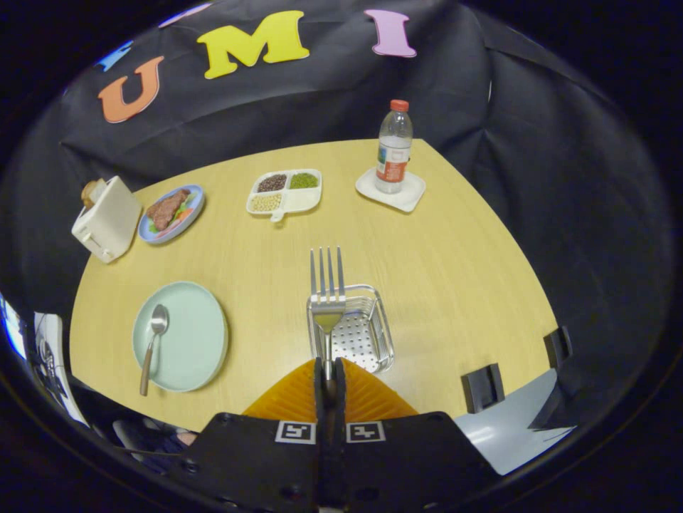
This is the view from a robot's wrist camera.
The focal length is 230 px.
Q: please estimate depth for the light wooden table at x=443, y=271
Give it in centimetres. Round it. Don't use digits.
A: thirty-four centimetres
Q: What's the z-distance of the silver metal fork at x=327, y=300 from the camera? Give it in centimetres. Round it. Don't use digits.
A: sixteen centimetres
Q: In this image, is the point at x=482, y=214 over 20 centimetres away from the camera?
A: yes
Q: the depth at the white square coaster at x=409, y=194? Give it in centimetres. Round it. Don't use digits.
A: forty-six centimetres
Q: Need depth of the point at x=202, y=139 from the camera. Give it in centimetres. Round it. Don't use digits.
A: sixty-two centimetres
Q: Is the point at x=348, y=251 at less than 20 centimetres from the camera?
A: no
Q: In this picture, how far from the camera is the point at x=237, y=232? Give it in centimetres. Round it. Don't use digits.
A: forty-three centimetres
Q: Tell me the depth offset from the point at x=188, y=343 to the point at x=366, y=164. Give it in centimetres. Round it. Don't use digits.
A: twenty-nine centimetres
